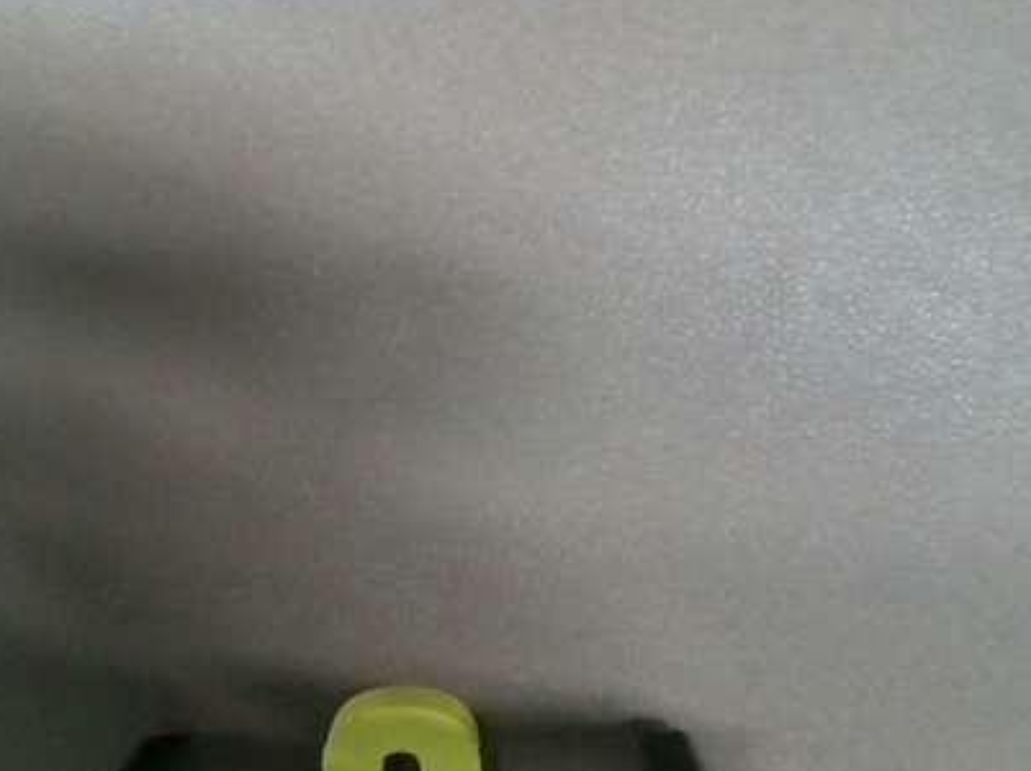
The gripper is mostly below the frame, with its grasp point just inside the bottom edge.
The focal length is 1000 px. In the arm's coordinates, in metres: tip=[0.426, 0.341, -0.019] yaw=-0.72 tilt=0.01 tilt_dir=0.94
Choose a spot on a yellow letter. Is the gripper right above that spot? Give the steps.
Yellow letter: at (430, 726)
Where the gripper would land: (418, 764)
Gap right in the image ≈ 0.003 m
Gap up in the image ≈ 0.016 m
Image right, in the arm's axes = (cos(yaw), sin(yaw)) = (cos(-0.72), sin(-0.72)) = (0.752, -0.659)
Image up, in the arm's axes = (-sin(yaw), cos(yaw)) = (0.659, 0.752)
Move = gap right * image right + gap up * image up = 0.003 * (0.752, -0.659) + 0.016 * (0.659, 0.752) = (0.013, 0.010) m
Goal = tip + move = (0.426, 0.341) + (0.013, 0.010) = (0.439, 0.351) m
Length of the move = sqrt(0.013^2 + 0.010^2) = 0.016 m
Lined up (within 0.02 m)? 0.016 < 0.02, so yes
